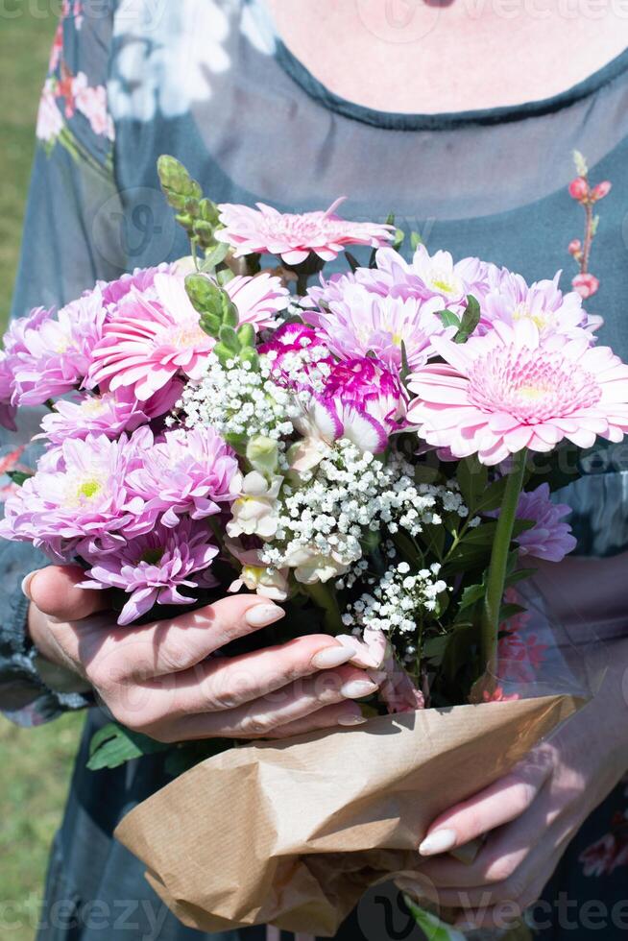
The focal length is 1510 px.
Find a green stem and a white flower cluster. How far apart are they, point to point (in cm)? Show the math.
Green stem: at (501, 563), depth ≈ 73.2 cm
White flower cluster: at (349, 510), depth ≈ 69.5 cm
Offset across the image ≈ 8.0 cm
Depth offset = 73.2 - 69.5 = 3.7 cm
Total distance = √(offset across the image² + depth offset²) = √(8.0² + 3.7²) = 8.8 cm
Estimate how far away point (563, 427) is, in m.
0.661
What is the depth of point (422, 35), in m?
0.987
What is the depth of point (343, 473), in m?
0.688
